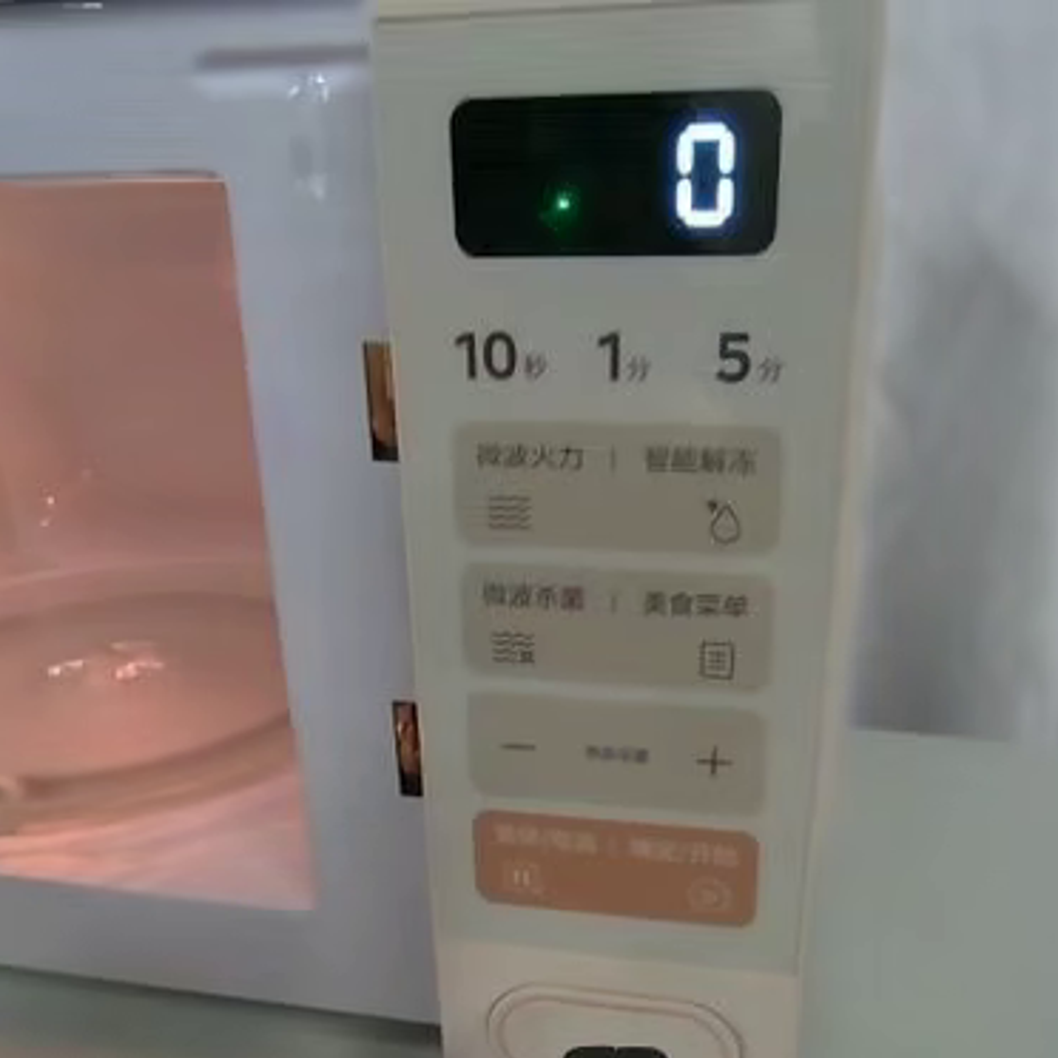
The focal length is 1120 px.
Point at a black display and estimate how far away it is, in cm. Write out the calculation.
Position in the image: (615, 177)
Endpoints: (454, 180), (778, 171)
Apparent size = sqrt((778 - 454)^2 + (180 - 171)^2) = 324 px
Actual size ≈ 5.2 cm
Depth = focal length * actual size / apparent size = 1120 * 5.2 / 324 = 18.0 cm
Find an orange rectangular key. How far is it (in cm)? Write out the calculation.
Position in the image: (615, 868)
Endpoints: (477, 856), (757, 881)
Apparent size = sqrt((757 - 477)^2 + (881 - 856)^2) = 281 px
Actual size ≈ 5.8 cm
Depth = focal length * actual size / apparent size = 1120 * 5.8 / 281 = 23.1 cm
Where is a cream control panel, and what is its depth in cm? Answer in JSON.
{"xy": [618, 570], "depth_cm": 20.4}
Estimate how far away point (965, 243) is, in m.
0.473
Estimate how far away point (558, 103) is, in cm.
17.4
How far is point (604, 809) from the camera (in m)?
0.225
